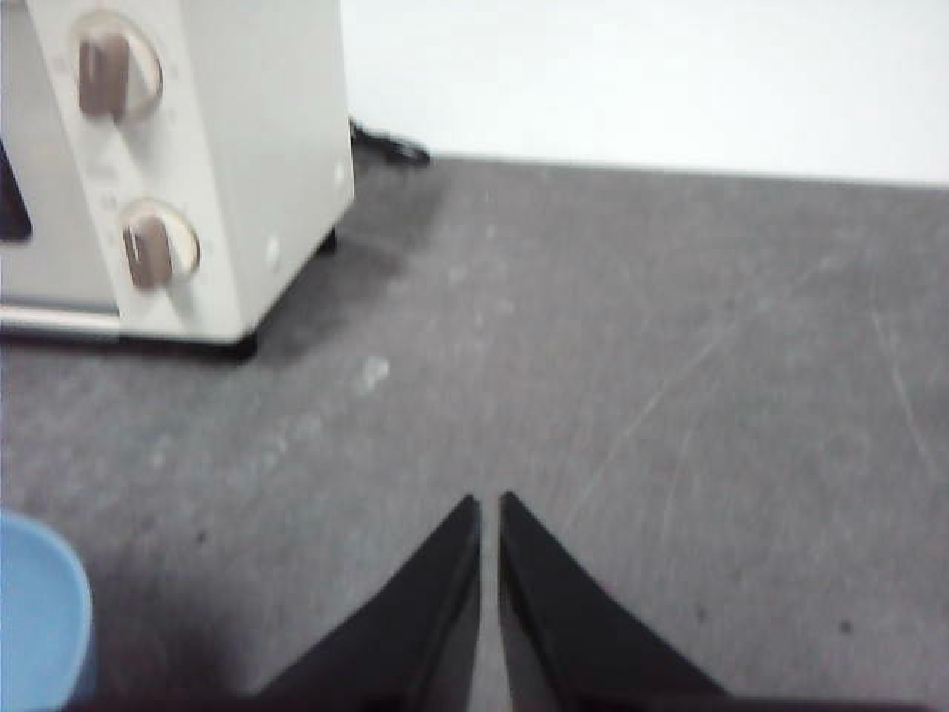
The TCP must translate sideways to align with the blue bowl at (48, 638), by 13.3 centimeters to the left.
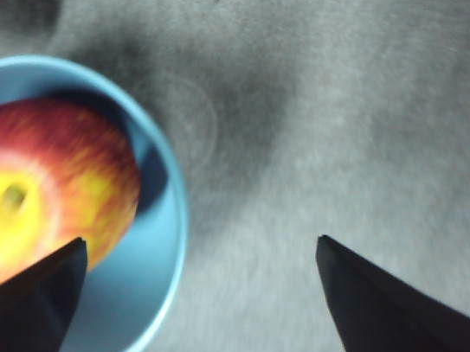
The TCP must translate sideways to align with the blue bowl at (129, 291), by 3.2 centimeters to the left.
